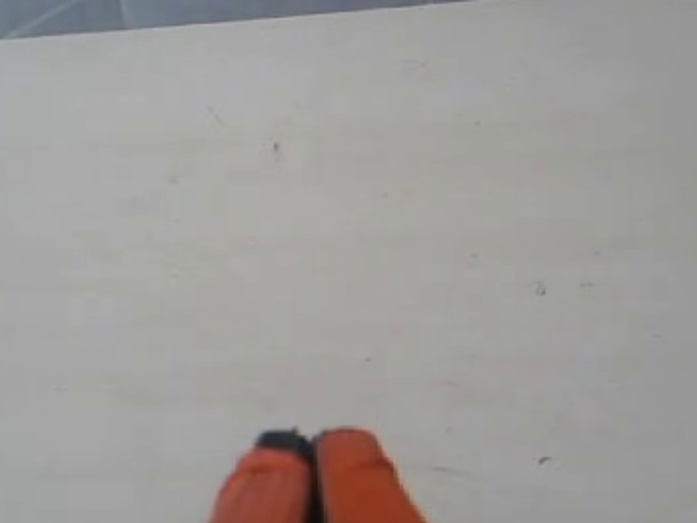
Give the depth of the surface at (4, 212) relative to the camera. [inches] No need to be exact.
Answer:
20 in
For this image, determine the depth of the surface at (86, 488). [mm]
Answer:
350 mm
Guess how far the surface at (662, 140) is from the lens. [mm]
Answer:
495 mm
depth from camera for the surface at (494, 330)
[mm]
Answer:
395 mm
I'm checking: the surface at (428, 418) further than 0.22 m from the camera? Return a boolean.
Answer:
true
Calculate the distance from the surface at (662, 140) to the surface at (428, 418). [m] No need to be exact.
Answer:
0.22 m
